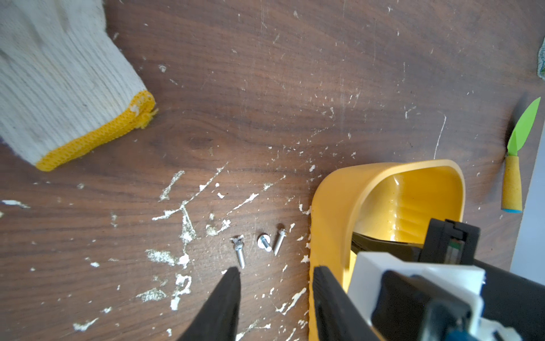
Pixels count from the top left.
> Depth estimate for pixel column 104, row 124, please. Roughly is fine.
~0.12 metres
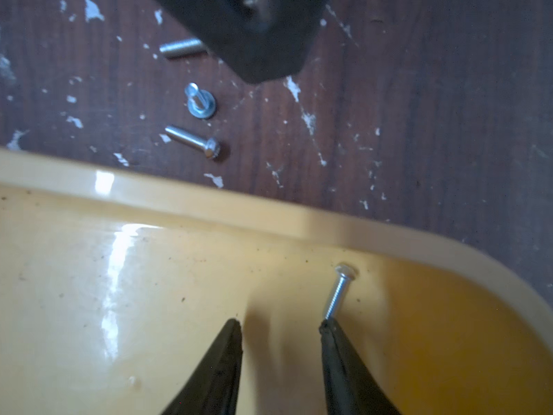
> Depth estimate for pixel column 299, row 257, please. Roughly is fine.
~0.11 metres
